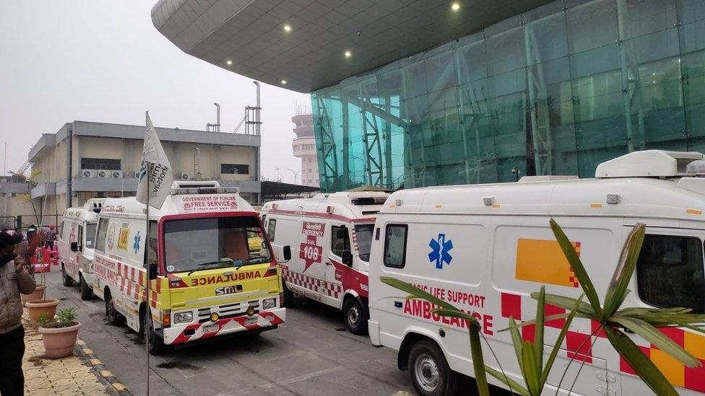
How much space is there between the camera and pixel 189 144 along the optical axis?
38.0 meters

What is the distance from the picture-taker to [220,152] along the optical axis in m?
39.6

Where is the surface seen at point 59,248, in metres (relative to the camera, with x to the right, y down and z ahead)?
(-10.48, 1.81, 17.02)

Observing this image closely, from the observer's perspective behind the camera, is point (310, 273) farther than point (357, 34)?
No

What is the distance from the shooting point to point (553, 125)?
53.1 feet

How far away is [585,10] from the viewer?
15117mm

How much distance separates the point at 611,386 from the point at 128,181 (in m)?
35.6

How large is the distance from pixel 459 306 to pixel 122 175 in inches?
1326

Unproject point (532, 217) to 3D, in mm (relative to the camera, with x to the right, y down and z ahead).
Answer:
(1864, 202, 4918)

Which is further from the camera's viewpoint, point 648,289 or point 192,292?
point 192,292

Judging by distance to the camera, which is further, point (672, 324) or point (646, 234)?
point (646, 234)

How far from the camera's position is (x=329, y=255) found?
10102 millimetres

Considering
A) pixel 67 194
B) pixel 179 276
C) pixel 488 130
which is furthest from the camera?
pixel 67 194

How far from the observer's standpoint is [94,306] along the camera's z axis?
1245 centimetres

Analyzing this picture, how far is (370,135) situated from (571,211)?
19237mm

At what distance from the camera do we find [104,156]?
3438 cm

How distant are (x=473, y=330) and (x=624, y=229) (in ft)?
9.09

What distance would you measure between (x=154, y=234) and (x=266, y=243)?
187 centimetres

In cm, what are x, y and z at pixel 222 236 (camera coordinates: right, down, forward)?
(-223, 67, 814)

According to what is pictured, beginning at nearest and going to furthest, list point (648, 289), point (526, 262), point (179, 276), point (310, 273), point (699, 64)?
point (648, 289), point (526, 262), point (179, 276), point (310, 273), point (699, 64)

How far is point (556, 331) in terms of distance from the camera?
4512 mm

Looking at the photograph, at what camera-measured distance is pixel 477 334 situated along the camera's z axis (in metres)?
2.12

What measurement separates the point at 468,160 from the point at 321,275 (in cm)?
1045
